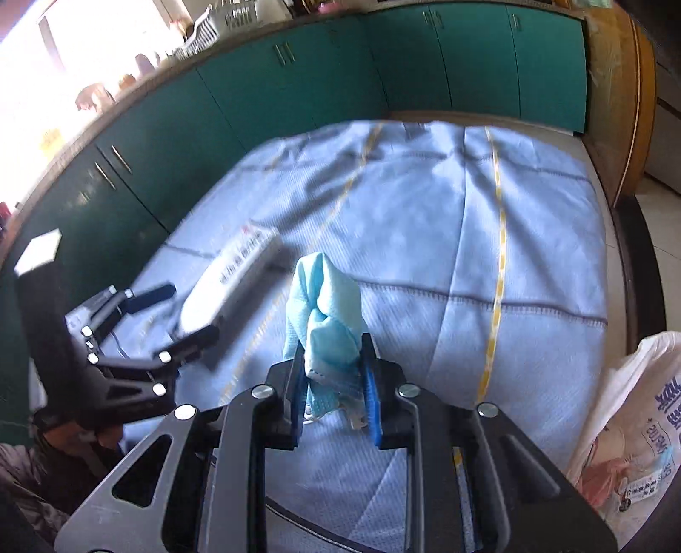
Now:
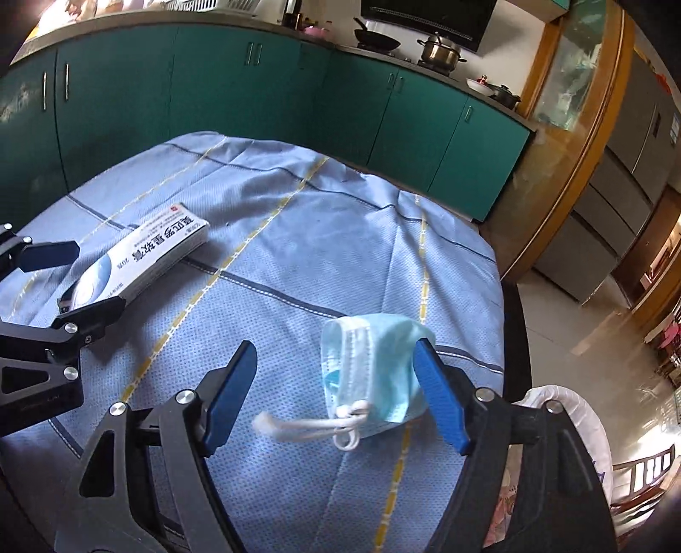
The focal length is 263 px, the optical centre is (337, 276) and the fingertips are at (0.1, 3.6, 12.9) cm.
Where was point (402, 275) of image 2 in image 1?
[476, 225]
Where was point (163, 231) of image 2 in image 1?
[240, 253]
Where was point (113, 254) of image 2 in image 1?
[204, 285]
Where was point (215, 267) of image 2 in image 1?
[293, 267]
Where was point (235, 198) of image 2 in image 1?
[301, 198]
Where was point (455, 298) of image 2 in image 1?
[541, 238]
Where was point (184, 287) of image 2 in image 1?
[268, 293]
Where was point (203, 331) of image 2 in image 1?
[284, 327]
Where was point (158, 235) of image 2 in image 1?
[237, 257]
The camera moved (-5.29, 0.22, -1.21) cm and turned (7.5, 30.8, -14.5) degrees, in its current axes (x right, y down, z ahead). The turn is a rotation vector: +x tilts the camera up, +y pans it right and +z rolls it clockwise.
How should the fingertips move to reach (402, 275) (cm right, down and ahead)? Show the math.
Match in image 1: (476, 225)
Lens distortion: too large to triangulate
Depth ~ 22.5 cm
Right of the camera = (x - centre x) * depth / focal length = (402 - 337) * 22.5 / 263 = 5.6 cm
Down from the camera = (y - centre y) * depth / focal length = (275 - 276) * 22.5 / 263 = -0.1 cm
From the fingertips = (right, down, depth) - fingertips = (5.6, -0.1, 22.5) - (0.1, 3.6, 12.9) = (5.5, -3.7, 9.6) cm
Between the fingers? no
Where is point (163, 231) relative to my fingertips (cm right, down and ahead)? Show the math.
Match in image 1: (240, 253)
Lens distortion: too large to triangulate
Depth ~ 16.3 cm
Right of the camera ~ -13.0 cm
Down from the camera ~ -3.3 cm
From the fingertips = (right, down, depth) - fingertips = (-13.0, -3.3, 16.3) - (0.1, 3.6, 12.9) = (-13.1, -6.9, 3.4) cm
Between the fingers? no
